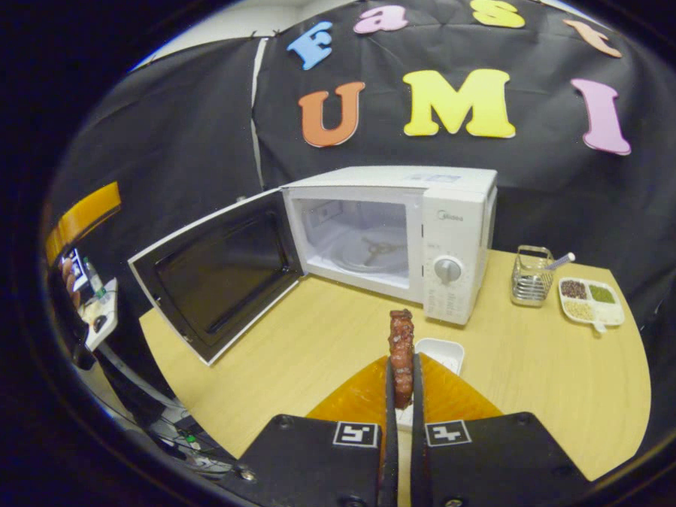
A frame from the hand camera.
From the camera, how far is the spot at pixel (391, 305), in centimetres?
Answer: 46.7
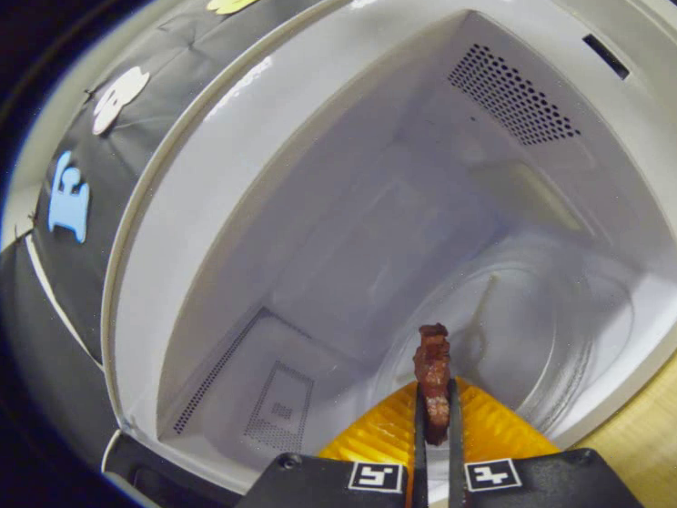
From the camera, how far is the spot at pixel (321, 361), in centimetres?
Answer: 34.3
